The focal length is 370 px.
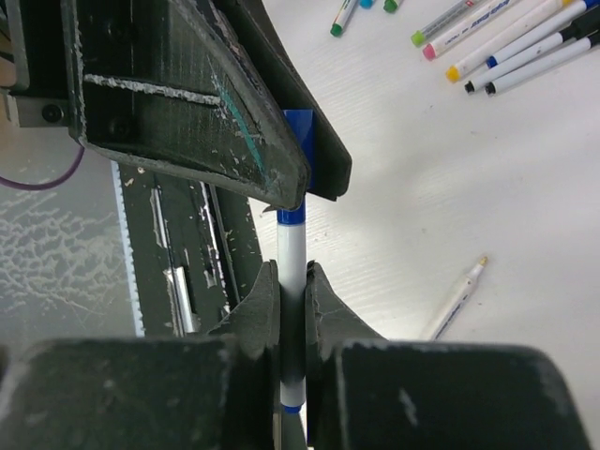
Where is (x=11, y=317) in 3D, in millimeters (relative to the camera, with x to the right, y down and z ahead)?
(-394, 125, 496)

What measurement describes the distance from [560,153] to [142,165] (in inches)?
11.33

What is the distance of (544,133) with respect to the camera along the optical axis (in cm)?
27.3

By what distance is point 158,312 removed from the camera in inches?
15.49

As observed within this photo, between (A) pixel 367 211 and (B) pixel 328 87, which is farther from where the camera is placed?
(B) pixel 328 87

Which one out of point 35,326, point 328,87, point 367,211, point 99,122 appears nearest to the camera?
point 99,122

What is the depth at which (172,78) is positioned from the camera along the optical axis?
0.110 metres

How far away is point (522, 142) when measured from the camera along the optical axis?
27.9 centimetres

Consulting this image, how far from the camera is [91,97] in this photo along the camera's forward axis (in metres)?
0.114

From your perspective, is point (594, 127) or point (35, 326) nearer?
point (594, 127)

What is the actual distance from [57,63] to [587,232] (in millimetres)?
319

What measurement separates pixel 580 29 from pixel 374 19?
163 millimetres

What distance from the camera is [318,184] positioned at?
109mm

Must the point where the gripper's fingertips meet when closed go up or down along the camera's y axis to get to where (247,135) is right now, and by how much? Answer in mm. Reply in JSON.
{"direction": "up", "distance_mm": 41}

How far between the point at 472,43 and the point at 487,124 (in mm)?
72

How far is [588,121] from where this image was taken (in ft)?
0.864

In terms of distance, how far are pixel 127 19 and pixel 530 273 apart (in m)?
0.288

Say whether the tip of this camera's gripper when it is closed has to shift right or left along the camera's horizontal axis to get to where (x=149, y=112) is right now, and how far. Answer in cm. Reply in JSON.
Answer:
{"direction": "left", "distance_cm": 4.8}

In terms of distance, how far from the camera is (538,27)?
0.912 ft

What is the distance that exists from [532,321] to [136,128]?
0.922 feet

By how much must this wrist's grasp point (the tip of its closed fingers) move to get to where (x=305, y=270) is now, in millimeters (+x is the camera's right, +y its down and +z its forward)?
(3, -3, -37)

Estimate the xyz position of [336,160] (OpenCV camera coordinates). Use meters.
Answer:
(0.011, -0.019, 0.107)

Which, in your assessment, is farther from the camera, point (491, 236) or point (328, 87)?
point (328, 87)

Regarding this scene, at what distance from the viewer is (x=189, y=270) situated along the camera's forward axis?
1.271ft

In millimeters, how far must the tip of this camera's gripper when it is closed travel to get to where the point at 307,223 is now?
194

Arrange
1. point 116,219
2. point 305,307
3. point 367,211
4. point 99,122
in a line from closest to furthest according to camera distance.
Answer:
point 305,307, point 99,122, point 367,211, point 116,219

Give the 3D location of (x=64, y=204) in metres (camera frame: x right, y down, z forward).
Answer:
(-0.314, -0.028, 0.483)
